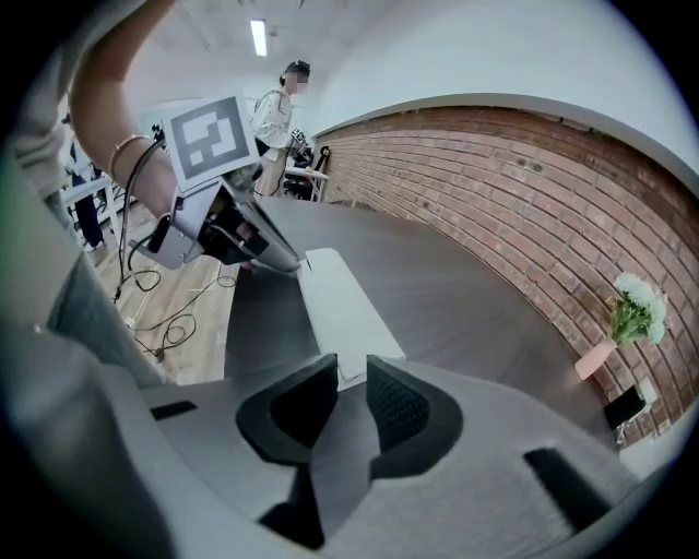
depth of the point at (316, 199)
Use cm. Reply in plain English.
The camera sees the point at (316, 199) at a depth of 217.1 centimetres.
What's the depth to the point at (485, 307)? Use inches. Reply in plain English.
The z-distance from the camera to the point at (485, 307) is 11.5 inches.
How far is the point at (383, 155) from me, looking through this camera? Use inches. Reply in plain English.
The range from the camera to the point at (383, 155) is 45.7 inches.
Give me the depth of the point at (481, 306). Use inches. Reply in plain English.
From where the picture was taken, the point at (481, 306) is about 11.4 inches away.
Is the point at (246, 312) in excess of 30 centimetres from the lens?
No.
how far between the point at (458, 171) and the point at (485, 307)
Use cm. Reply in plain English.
In the real scene, the point at (458, 171) and the point at (485, 307) are separated by 71.3 centimetres, point to point.
